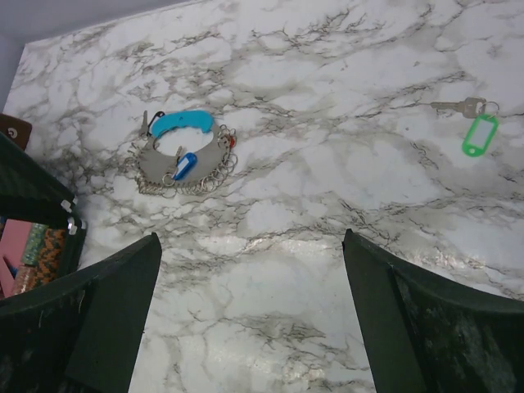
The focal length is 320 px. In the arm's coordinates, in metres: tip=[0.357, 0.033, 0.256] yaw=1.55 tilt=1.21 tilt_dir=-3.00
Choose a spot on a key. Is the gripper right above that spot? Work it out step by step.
Key: pixel (467, 106)
Spot straight below the gripper: (343, 273)
Error right in the picture: about 0.151 m
Error up in the picture: about 0.172 m
Picture right, in the arm's axes = (cos(yaw), sin(yaw)) = (cos(1.55), sin(1.55)) = (0.021, 1.000)
Picture up, in the arm's axes = (-sin(yaw), cos(yaw)) = (-1.000, 0.021)
Move = error right * picture right + error up * picture up = 0.151 * (0.021, 1.000) + 0.172 * (-1.000, 0.021) = (-0.169, 0.155) m
New position = tip + move = (0.357, 0.033) + (-0.169, 0.155) = (0.188, 0.188) m
Distance to move = sqrt((-0.169)^2 + 0.155^2) = 0.229 m
Lined up (within 0.02 m)? 0.229 >= 0.02, so no
